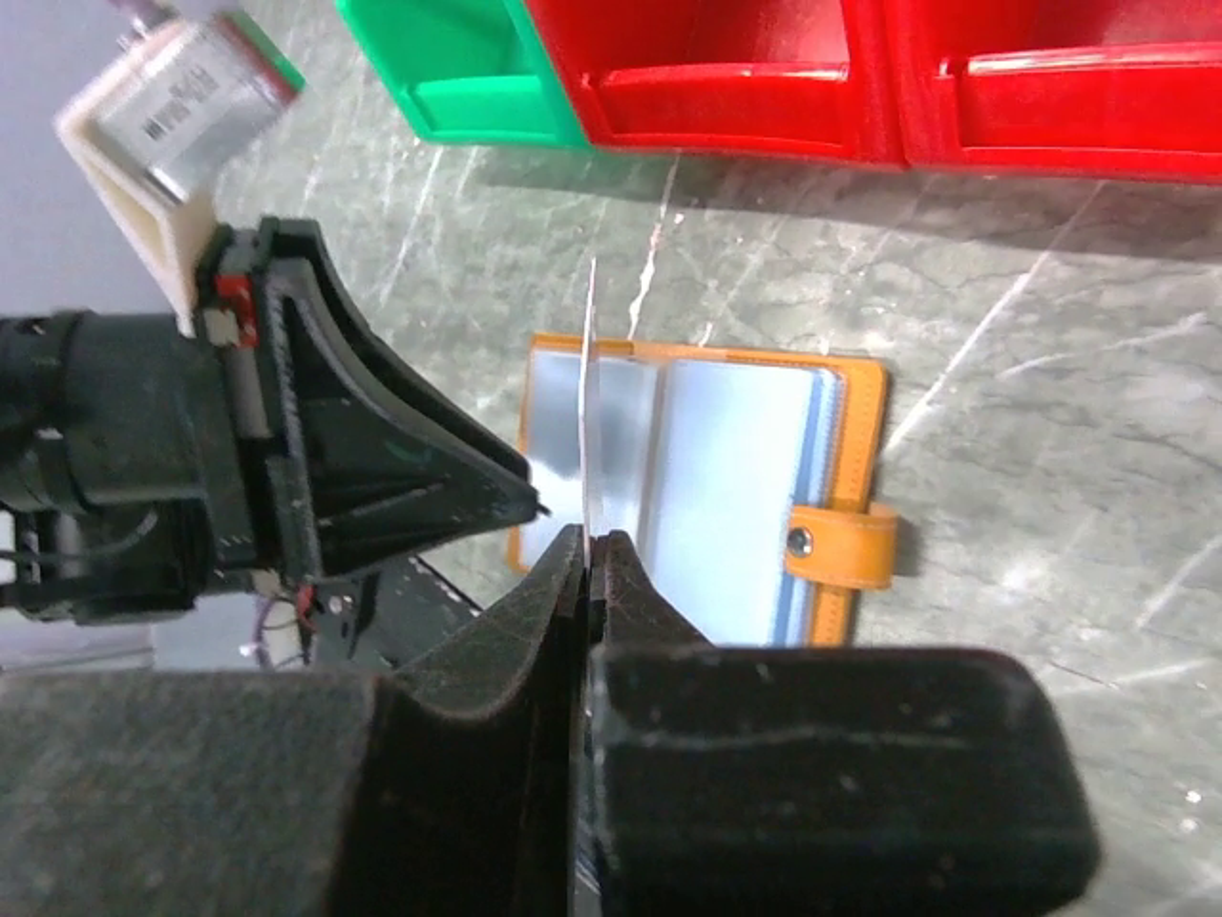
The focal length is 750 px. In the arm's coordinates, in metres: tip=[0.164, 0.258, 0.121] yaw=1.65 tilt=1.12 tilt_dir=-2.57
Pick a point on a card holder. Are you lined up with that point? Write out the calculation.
Card holder: pixel (837, 549)
Where the gripper would land if it went straight down: (840, 520)
Gap right in the image: about -0.001 m
Gap up in the image: about -0.009 m
Image right, in the arm's axes = (cos(yaw), sin(yaw)) = (cos(1.65), sin(1.65)) = (-0.079, 0.997)
Image up, in the arm's axes = (-sin(yaw), cos(yaw)) = (-0.997, -0.079)
Move = gap right * image right + gap up * image up = -0.001 * (-0.079, 0.997) + (-0.009) * (-0.997, -0.079) = (0.009, 0.000) m
New position = tip + move = (0.164, 0.258) + (0.009, 0.000) = (0.173, 0.258) m
Length of the move = sqrt(0.009^2 + 0.000^2) = 0.009 m
Lined up (within 0.02 m)? 0.009 < 0.02, so yes
